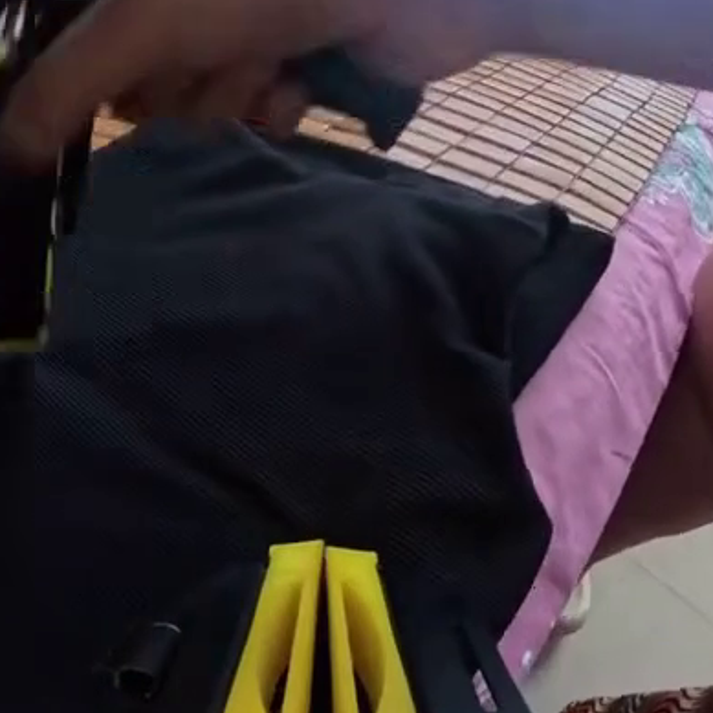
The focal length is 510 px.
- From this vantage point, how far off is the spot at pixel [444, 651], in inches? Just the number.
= 3.1
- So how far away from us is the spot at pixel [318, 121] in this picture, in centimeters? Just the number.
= 34.0
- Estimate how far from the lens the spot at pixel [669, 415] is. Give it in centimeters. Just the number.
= 29.8
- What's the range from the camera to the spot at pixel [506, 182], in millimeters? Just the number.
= 299
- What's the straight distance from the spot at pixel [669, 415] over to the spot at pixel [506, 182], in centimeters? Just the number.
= 17.2
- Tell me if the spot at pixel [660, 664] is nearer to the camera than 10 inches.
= No.
